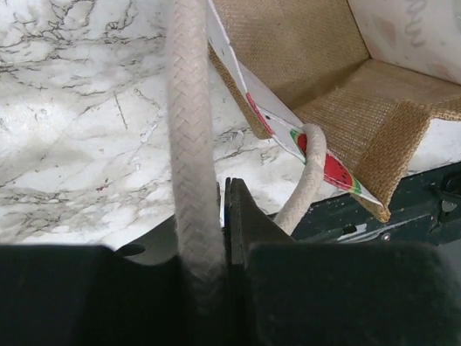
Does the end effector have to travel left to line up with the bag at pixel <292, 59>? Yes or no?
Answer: No.
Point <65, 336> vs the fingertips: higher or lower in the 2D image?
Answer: Lower.
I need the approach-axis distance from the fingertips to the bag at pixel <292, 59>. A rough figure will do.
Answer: 16 cm.
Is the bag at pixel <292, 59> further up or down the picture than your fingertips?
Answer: Up.
